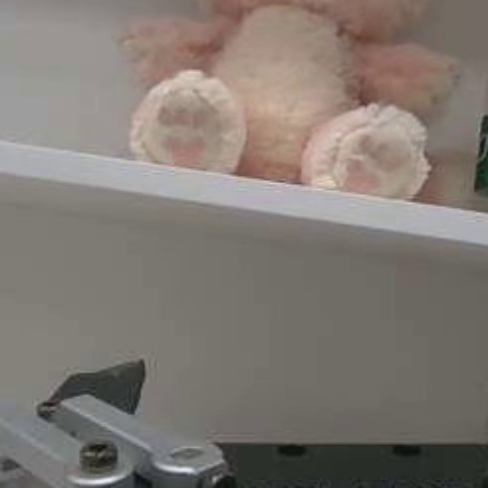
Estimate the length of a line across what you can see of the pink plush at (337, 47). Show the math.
Physical span ~ 22.6 cm
Edges: (148, 19), (454, 65)
Span in the image = sqrt((454 - 148)**2 + (65 - 19)**2) = 309 px
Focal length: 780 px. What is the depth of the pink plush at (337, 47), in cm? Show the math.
Depth = focal length * physical span / span in the image = 780 * 22.6 / 309 = 57.0 cm
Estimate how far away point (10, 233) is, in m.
0.674
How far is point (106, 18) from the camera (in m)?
0.698
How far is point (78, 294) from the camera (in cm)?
66.8
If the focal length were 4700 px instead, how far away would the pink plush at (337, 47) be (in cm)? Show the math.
Depth = focal length * physical span / span in the image = 4700 * 22.6 / 309 = 343.8 cm
